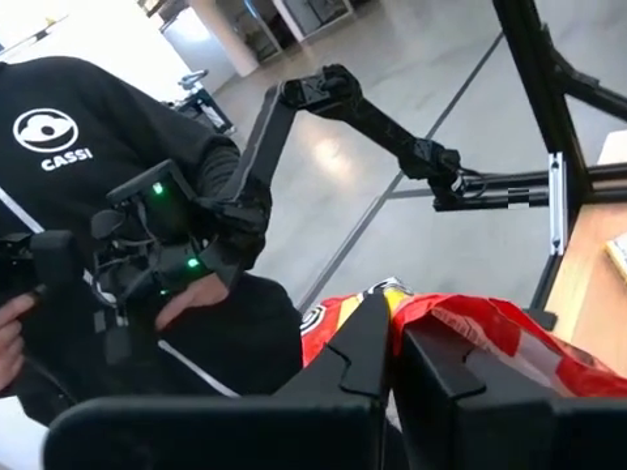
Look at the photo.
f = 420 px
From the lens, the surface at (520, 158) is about 224.4 centimeters away.
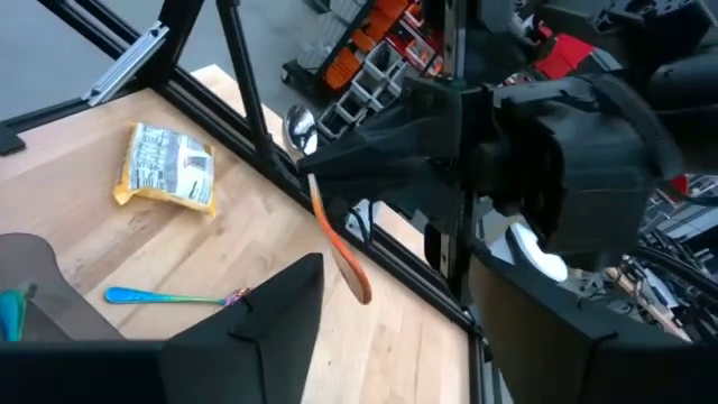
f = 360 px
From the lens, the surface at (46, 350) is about 3.5 centimeters away.
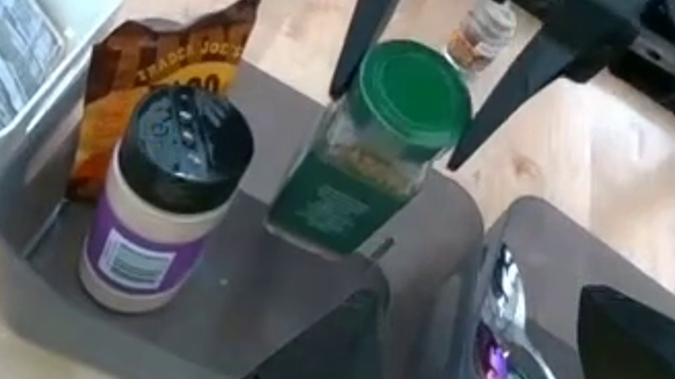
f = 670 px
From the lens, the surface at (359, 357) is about 8.2 centimeters away.
